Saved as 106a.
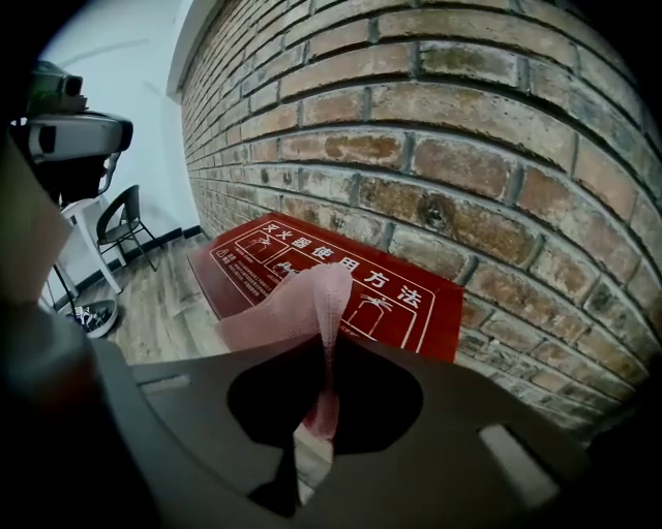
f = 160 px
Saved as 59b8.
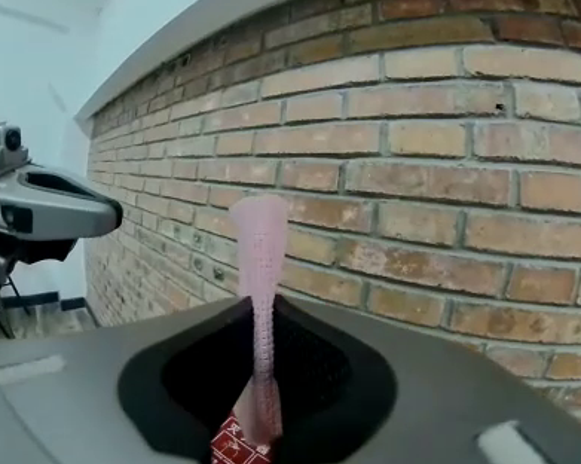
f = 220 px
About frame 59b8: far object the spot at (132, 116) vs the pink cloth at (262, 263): the spot at (132, 116)
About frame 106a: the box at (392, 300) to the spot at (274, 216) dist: 26.0 cm
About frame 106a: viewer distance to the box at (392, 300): 14.3 cm
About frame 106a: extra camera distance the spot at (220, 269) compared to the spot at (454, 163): 5.2 cm
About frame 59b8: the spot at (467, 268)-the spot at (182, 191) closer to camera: the spot at (467, 268)
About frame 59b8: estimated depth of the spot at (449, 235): 27.6 cm
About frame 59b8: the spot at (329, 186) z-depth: 35.3 cm
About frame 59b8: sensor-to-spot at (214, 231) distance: 49.7 cm
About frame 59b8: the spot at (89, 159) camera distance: 114.8 cm
